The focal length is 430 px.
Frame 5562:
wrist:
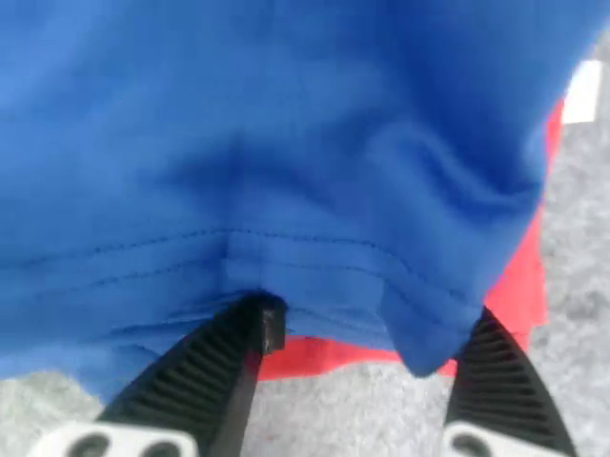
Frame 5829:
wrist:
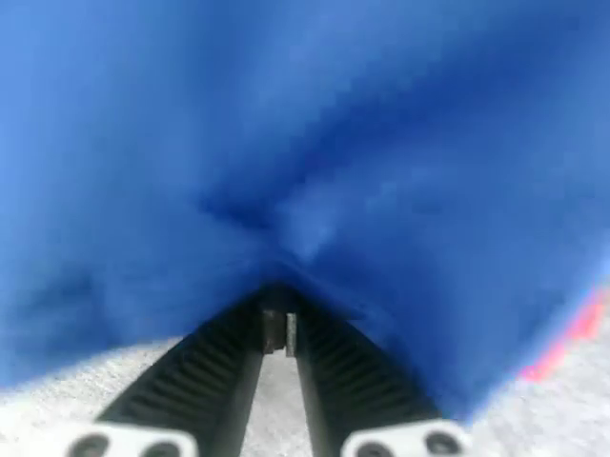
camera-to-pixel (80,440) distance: 7.1 centimeters
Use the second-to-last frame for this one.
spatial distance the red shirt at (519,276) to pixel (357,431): 9.4 centimeters
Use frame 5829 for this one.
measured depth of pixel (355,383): 9.3 centimeters
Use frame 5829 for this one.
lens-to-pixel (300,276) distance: 14.1 centimeters
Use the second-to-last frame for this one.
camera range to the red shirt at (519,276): 13.5 centimeters
